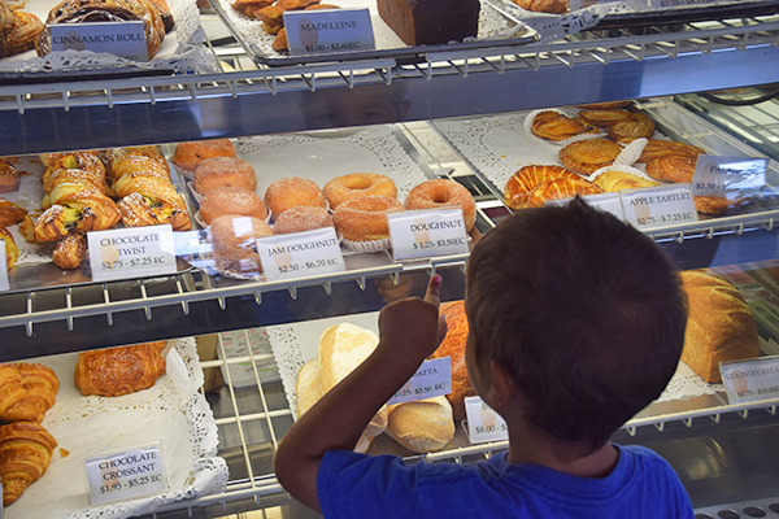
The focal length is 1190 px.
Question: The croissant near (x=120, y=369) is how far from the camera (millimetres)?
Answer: Estimated at 1440mm.

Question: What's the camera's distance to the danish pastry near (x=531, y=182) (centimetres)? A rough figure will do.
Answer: I'd say 146cm.

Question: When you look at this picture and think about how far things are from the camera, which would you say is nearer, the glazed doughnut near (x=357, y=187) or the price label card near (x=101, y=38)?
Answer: I'd say the price label card.

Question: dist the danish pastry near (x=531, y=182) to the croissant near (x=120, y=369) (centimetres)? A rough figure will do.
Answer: approx 55cm

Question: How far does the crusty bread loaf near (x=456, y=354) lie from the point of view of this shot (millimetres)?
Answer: It's 1482mm away.

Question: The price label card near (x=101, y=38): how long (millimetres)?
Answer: Roughly 89mm at its longest.

